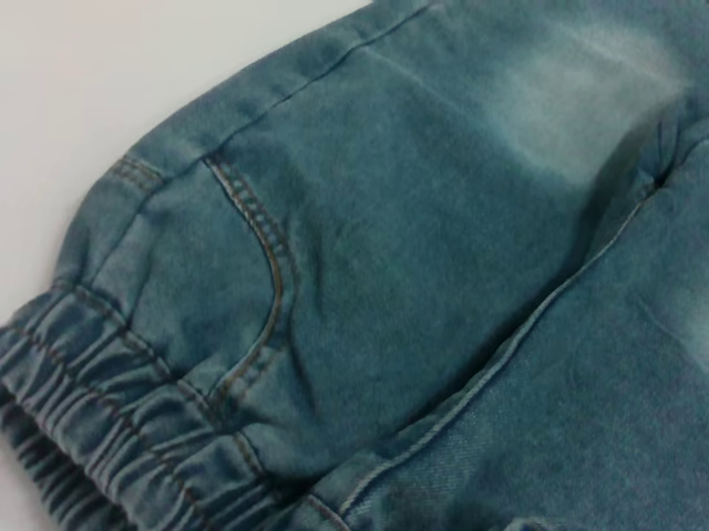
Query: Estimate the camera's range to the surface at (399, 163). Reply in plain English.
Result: About 32.6 cm from the camera.
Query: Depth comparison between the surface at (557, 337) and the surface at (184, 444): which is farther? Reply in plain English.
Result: Probably the surface at (557, 337).
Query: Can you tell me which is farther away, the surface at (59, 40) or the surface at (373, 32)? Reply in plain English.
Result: the surface at (373, 32)
